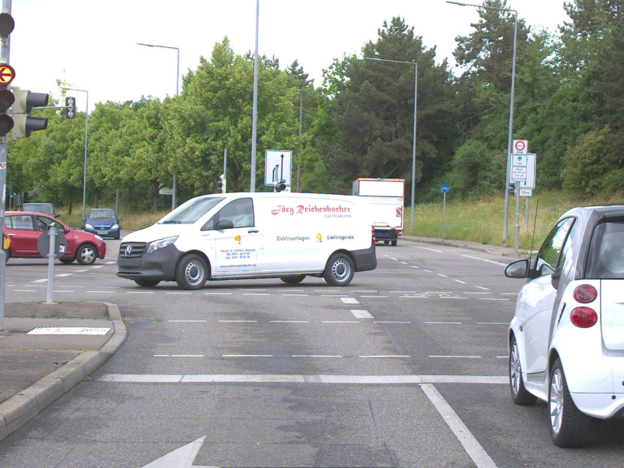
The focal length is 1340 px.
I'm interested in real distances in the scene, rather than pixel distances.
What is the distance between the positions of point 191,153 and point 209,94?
3664mm

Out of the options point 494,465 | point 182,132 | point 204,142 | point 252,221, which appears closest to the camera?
point 494,465

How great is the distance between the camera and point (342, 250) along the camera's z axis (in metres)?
26.8

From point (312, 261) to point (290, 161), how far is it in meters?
34.8

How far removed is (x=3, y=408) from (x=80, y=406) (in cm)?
123

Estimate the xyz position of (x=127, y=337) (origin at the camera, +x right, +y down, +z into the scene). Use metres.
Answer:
(-2.11, 1.18, 15.29)

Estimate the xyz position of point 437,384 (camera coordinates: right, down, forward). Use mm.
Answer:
(1087, 1298, 11584)

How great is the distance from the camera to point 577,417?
8138 millimetres

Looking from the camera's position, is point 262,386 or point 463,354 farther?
point 463,354

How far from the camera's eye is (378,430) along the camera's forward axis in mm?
9092

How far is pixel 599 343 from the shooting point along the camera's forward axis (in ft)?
26.8

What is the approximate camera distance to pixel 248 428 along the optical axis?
9.23 metres

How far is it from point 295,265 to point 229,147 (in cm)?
4278

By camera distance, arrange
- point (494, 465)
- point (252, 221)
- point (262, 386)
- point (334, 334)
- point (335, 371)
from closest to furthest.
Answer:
point (494, 465), point (262, 386), point (335, 371), point (334, 334), point (252, 221)

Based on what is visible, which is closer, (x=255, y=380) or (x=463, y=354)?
(x=255, y=380)

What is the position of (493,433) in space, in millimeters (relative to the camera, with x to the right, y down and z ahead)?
(1233, 1349, 9097)

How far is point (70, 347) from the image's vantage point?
46.0 ft

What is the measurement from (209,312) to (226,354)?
5479 mm

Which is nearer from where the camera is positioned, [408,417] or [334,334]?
[408,417]

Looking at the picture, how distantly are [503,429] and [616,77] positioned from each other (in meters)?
71.5

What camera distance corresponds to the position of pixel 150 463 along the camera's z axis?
26.2 feet

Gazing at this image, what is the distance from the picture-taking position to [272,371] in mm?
12532

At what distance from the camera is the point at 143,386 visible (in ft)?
37.3
